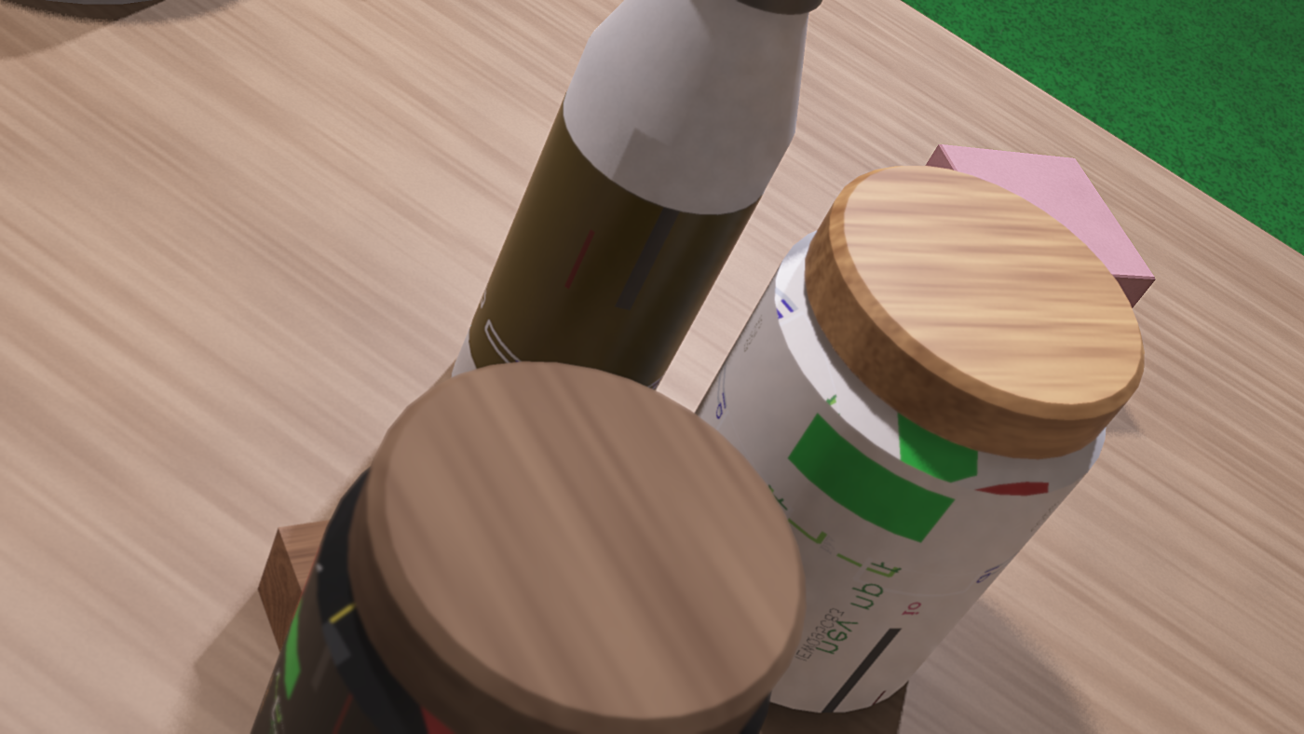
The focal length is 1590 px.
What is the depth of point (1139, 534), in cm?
42.5
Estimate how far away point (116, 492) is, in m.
0.32
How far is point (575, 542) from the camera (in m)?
0.22
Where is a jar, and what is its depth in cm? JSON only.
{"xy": [919, 410], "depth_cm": 28.0}
